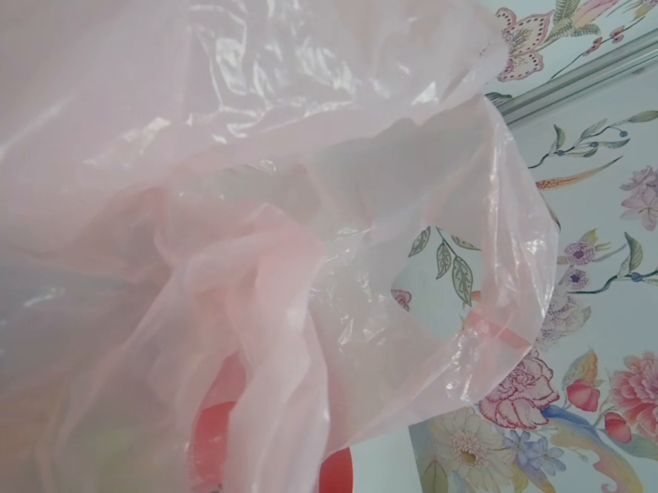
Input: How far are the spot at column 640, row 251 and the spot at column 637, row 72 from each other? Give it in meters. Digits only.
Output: 0.282
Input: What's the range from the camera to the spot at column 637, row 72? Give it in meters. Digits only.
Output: 0.853
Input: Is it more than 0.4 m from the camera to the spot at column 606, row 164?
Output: Yes.
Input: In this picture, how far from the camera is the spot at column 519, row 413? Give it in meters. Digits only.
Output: 0.788
